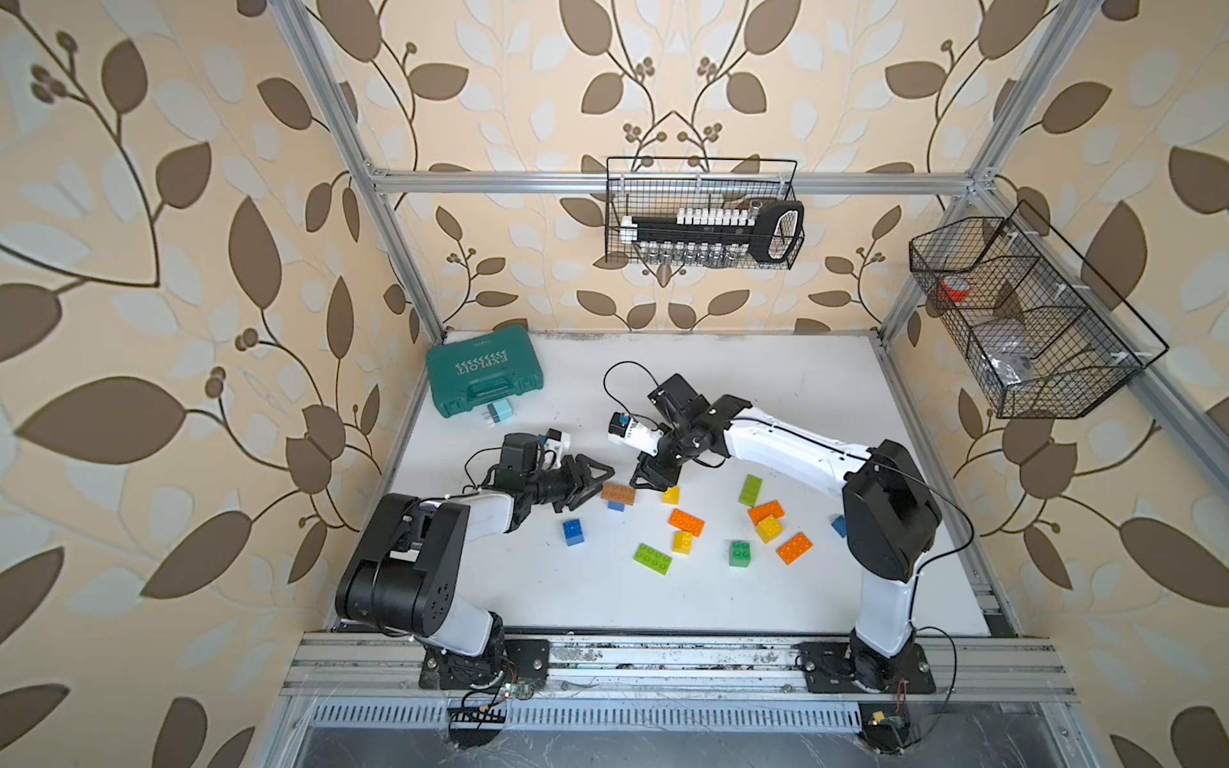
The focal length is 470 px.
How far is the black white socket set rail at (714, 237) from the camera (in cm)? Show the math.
Physical size ≈ 11.0 cm
Opposite edges: (712, 208), (716, 266)
Apparent size = √((716 - 712)² + (266 - 208)²) = 58 px
Depth = focal length × physical size / apparent size = 470 × 11.0 / 58 = 89.1 cm
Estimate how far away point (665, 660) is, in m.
0.761
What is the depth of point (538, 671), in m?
0.745
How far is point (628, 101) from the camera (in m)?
0.835
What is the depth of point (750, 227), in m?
0.843
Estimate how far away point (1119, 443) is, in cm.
66.2
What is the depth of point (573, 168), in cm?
93.2
